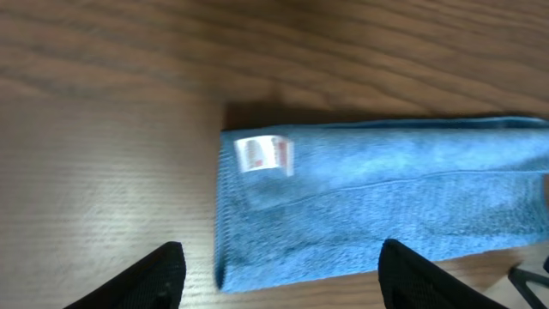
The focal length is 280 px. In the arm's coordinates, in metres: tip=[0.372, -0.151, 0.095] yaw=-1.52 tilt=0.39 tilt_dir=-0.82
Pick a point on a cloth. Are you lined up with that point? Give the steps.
Cloth: pixel (427, 183)
Going straight down, the gripper lands at: (234, 182)
Gap right in the picture ~ 0.163 m
Gap up in the picture ~ -0.017 m
Picture right, in the arm's axes = (cos(yaw), sin(yaw)) = (cos(-1.52), sin(-1.52)) = (0.051, -0.999)
Picture up, in the arm's axes = (-sin(yaw), cos(yaw)) = (0.999, 0.051)
Move = gap right * picture right + gap up * picture up = 0.163 * (0.051, -0.999) + (-0.017) * (0.999, 0.051) = (-0.009, -0.164) m
New position = tip + move = (0.372, -0.151) + (-0.009, -0.164) = (0.363, -0.315) m
Distance to move = sqrt((-0.009)**2 + (-0.164)**2) = 0.164 m
Lined up (within 0.02 m)? 0.164 >= 0.02, so no
